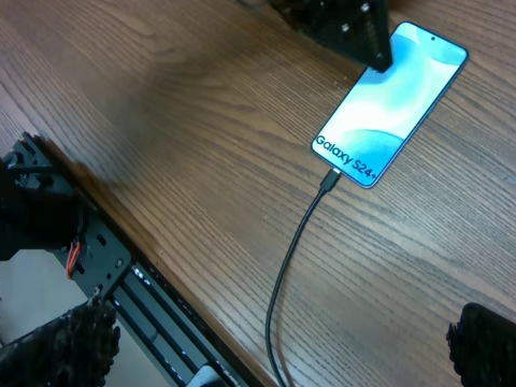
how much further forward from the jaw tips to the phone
26.6 centimetres.
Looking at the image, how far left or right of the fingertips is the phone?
Right: 9.1 centimetres.
